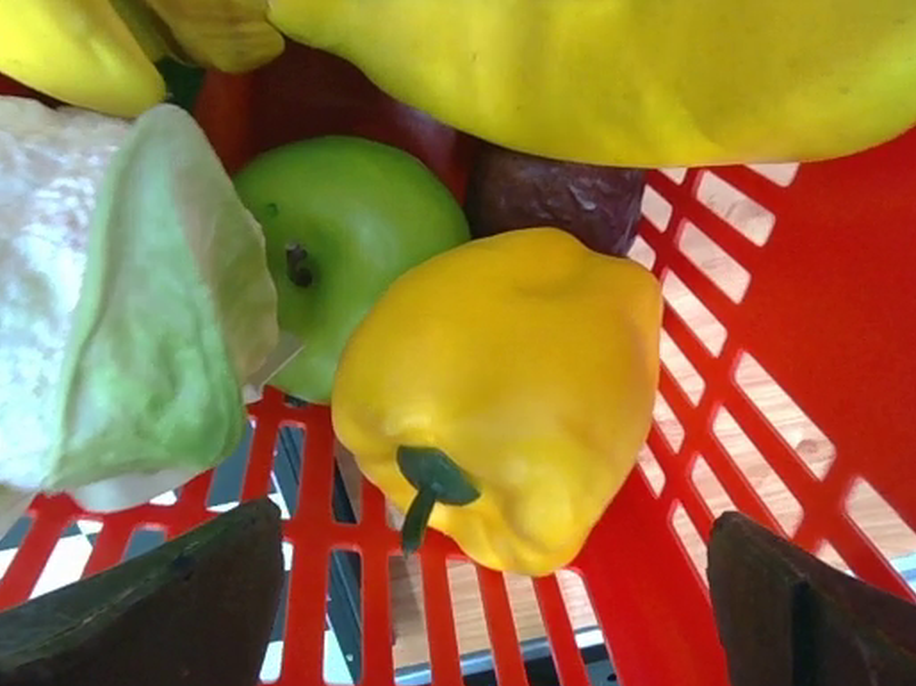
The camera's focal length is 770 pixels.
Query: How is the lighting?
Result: The scene is brightly lit, with a strong glare on the left side.
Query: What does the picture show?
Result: Various fruits and vegetables, apparently artificial, sit in a slotted red plastic basket beneath a dark gripper.
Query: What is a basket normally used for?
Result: Holding and carrying items
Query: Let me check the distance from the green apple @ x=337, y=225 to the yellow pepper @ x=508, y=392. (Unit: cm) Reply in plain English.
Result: Roughly 7.2 centimetres.
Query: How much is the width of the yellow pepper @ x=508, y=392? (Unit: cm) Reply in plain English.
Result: Something like 7.0 centimetres.
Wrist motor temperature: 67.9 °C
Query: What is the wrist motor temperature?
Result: The wrist motor temperature is 67.9 °C.
